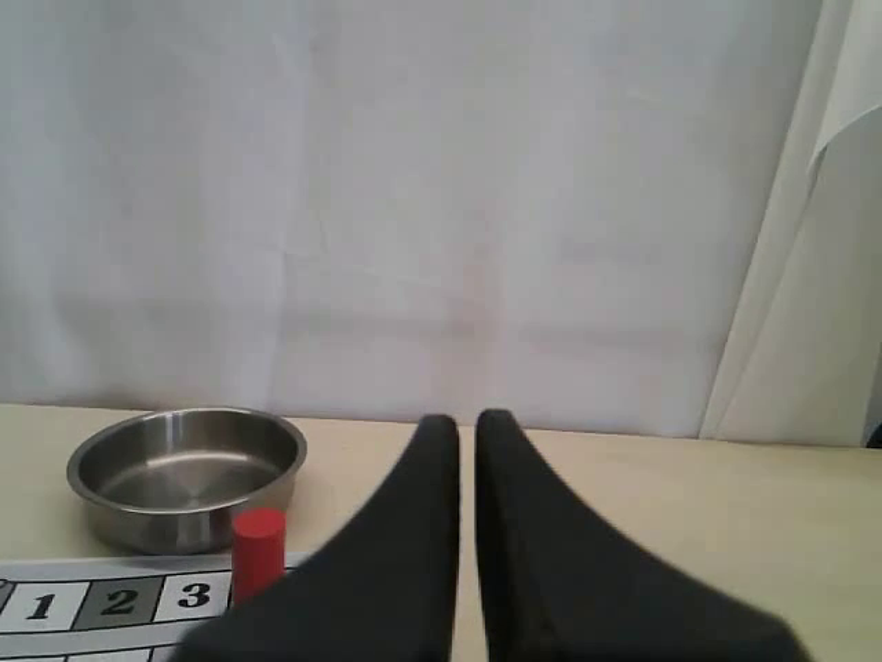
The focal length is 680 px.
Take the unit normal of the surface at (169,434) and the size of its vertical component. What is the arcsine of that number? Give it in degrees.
20
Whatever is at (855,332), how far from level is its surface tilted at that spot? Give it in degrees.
86
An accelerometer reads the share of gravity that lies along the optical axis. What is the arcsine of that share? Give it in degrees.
18
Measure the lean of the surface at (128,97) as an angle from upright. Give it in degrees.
3
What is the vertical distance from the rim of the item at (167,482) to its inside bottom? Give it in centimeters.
4.4
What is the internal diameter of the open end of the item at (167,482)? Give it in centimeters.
17.1
